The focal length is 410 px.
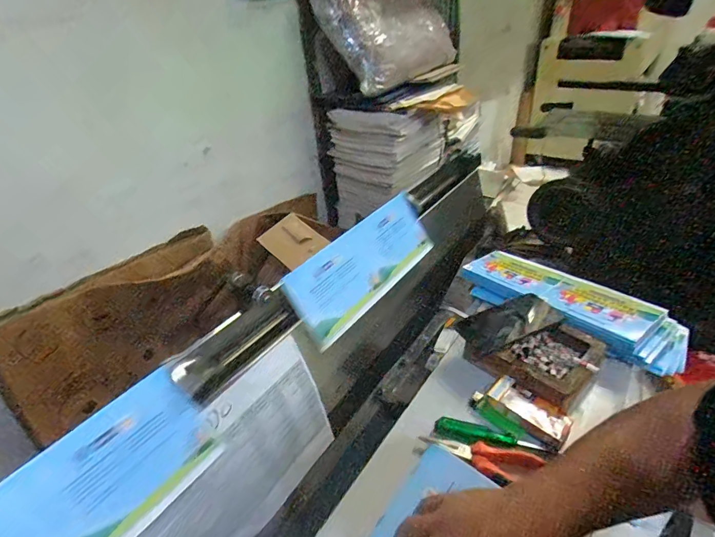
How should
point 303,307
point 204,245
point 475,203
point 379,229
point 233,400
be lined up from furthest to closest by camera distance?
point 475,203 → point 204,245 → point 379,229 → point 303,307 → point 233,400

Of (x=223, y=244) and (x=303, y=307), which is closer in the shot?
(x=303, y=307)

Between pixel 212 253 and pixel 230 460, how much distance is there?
0.63 meters

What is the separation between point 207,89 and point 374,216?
0.79m

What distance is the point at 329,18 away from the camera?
1.06 metres

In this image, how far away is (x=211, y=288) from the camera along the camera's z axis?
1.00 meters

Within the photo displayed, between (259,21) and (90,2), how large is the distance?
423mm

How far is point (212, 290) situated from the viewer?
1.00 meters

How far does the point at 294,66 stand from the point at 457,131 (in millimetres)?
590

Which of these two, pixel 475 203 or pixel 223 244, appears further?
pixel 475 203

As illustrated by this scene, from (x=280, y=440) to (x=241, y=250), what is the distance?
635 millimetres

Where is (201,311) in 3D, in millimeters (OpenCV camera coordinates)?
(-383, 106, 998)

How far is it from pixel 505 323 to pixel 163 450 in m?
0.49

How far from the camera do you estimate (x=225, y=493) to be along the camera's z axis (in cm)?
48.6

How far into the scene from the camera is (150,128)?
1218mm

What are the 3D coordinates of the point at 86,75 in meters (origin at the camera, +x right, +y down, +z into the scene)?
(-0.742, -0.527, 1.114)

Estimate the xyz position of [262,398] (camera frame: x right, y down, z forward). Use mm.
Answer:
(-117, 160, 502)

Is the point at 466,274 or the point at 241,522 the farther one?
the point at 466,274

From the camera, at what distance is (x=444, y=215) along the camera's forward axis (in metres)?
1.41

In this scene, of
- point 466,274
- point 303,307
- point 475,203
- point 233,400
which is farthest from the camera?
point 475,203

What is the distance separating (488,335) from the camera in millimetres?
618

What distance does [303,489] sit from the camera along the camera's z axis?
0.65 metres

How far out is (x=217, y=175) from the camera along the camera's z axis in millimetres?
1320
